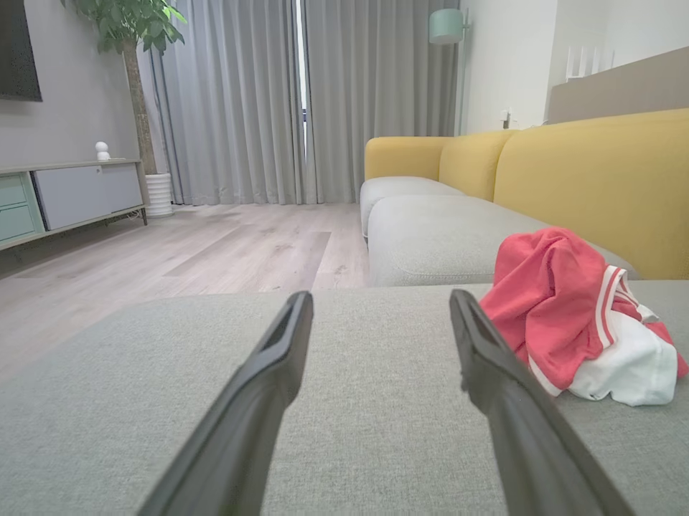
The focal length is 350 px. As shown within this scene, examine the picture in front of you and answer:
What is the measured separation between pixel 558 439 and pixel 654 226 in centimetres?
92.7

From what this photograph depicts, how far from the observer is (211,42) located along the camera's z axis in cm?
353.2

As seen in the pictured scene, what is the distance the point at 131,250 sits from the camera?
2.218 m

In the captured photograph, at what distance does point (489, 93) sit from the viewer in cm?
257.2

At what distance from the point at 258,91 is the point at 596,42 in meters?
2.931

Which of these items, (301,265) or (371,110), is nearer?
(301,265)

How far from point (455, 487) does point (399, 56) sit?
12.915 ft

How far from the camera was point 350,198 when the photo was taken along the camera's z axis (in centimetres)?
388.7

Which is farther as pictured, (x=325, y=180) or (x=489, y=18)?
(x=325, y=180)

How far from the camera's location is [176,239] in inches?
96.14

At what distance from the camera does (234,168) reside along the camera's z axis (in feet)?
12.623

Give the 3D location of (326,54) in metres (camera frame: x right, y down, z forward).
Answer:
(-0.171, -1.989, 3.515)

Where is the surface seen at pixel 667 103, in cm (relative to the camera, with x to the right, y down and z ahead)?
(102.8, -50.0, 101.2)

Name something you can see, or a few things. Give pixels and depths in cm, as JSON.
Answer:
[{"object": "cabinet", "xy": [77, 194], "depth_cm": 221.1}, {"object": "white pot", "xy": [158, 194], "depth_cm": 315.2}, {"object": "leafy plant", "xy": [128, 21], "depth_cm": 279.3}]

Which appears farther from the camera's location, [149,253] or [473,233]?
[149,253]

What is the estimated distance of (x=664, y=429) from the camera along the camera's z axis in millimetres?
224

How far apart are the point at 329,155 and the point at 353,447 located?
374.2 centimetres

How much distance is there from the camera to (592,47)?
165.3cm
